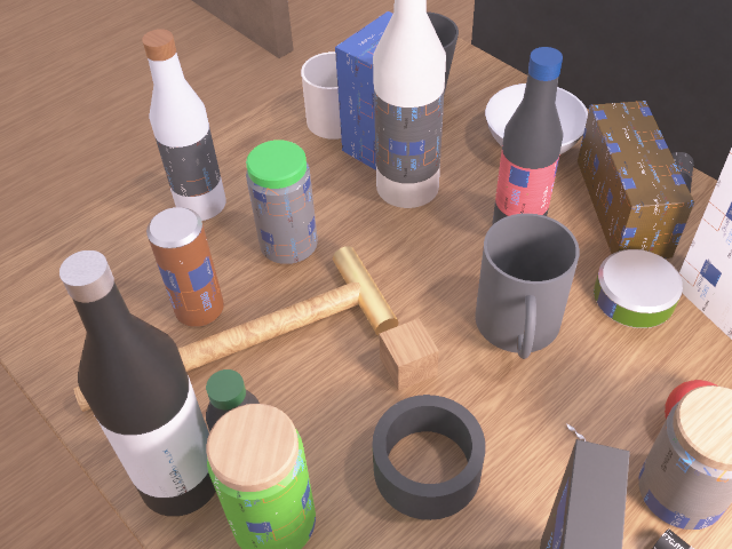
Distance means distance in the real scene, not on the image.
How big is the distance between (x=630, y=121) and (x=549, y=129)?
163mm

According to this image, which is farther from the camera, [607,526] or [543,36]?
[543,36]

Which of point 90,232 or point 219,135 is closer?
point 90,232

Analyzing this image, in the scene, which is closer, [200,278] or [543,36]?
[200,278]

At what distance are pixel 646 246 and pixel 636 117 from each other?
15.3cm

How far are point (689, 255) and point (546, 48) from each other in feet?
0.856

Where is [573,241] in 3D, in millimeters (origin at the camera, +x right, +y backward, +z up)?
(198, -773, 31)

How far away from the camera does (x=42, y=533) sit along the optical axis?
1.413 m

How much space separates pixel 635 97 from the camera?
1.187 metres

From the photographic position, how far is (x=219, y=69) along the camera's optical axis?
2.254 metres

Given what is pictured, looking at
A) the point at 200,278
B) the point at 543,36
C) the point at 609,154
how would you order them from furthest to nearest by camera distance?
the point at 543,36, the point at 609,154, the point at 200,278

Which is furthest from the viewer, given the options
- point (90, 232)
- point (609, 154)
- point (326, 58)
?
point (326, 58)

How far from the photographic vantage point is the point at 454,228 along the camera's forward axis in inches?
37.02

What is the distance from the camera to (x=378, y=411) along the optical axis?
78.9 cm

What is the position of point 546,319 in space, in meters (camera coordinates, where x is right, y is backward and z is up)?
(0.175, -0.788, -0.044)

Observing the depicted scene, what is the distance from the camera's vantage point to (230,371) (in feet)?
2.147

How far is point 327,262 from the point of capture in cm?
91.3

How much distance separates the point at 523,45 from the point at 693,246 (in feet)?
1.930

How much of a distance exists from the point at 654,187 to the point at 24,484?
3.969ft

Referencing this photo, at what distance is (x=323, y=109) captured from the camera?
3.318 feet

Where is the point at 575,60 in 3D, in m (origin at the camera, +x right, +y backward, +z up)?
(0.319, -1.232, 0.326)

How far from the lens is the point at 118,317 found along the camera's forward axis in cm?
54.7

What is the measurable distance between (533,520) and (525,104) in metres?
0.393
